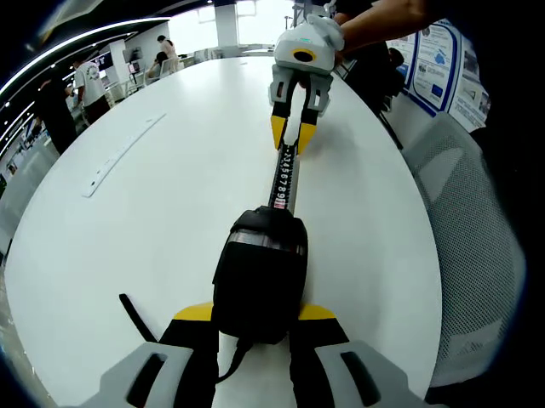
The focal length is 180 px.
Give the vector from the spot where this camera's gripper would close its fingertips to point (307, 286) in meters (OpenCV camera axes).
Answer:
(0.040, 0.006, 0.037)

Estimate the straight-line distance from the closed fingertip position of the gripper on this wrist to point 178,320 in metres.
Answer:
0.061

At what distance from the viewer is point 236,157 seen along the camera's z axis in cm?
25.2

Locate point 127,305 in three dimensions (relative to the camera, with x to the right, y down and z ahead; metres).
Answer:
(-0.134, 0.090, 0.128)

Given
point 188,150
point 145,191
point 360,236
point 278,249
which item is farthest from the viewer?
point 188,150

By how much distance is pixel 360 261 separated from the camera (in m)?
0.164

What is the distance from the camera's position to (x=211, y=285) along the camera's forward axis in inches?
6.03

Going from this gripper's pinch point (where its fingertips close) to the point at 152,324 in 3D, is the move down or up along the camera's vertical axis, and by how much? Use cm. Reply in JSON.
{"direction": "down", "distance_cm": 4.5}

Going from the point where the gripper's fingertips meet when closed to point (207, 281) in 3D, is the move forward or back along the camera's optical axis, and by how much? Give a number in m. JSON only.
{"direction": "forward", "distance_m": 0.039}

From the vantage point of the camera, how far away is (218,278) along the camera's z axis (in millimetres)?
83

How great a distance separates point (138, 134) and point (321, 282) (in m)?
0.466

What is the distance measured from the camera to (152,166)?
0.251 meters

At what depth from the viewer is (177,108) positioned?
395 millimetres

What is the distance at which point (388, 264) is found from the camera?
0.520ft

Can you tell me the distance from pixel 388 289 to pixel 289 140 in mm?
258

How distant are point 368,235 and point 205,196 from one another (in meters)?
0.198

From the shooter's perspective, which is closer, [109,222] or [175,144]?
[109,222]

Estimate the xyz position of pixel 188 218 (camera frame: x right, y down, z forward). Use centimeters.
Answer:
(-8.2, 0.2, 19.4)

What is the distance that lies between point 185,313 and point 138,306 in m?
0.102

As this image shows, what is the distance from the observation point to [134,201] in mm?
210

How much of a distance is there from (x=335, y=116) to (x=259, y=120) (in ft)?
0.608

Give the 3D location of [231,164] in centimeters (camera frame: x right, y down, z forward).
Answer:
(-4.1, -7.2, 24.3)

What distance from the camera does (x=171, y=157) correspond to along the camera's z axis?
0.259 metres

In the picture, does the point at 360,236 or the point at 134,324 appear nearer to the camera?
the point at 134,324

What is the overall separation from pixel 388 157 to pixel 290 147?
0.202m

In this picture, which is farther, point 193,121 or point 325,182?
point 193,121

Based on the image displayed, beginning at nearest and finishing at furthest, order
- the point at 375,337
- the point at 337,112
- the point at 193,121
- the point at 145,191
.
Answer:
the point at 375,337 → the point at 145,191 → the point at 193,121 → the point at 337,112
